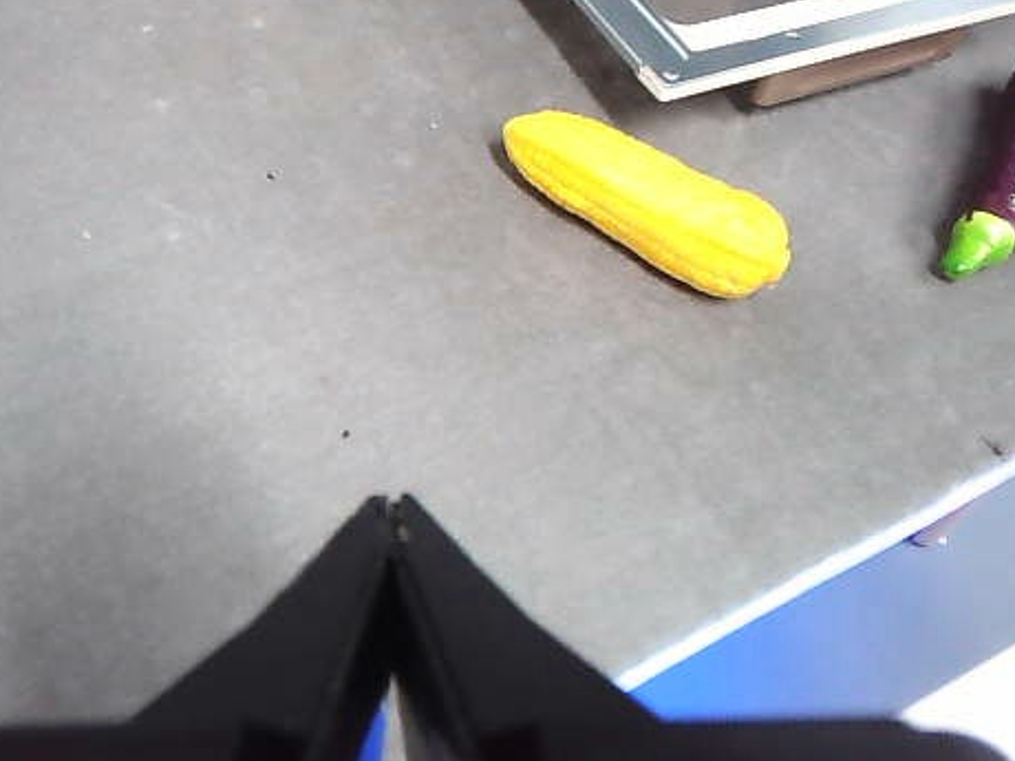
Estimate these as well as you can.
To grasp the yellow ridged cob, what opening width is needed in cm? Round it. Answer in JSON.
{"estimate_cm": 4}
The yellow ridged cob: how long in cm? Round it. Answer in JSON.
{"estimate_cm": 13}
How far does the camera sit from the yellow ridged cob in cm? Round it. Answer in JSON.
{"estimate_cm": 41}
